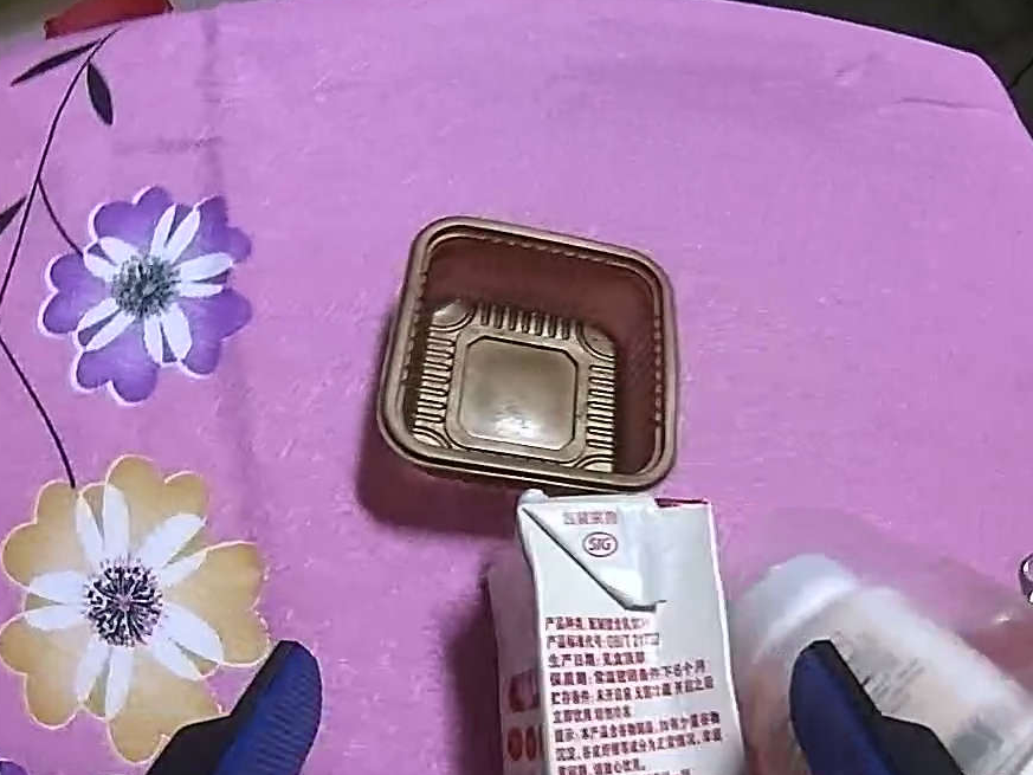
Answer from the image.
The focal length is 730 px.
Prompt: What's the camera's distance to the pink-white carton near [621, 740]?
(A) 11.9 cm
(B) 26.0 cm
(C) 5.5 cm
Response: A

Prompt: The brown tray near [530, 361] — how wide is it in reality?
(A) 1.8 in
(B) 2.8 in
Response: B

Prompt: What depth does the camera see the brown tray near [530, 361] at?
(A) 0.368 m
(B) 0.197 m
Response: B

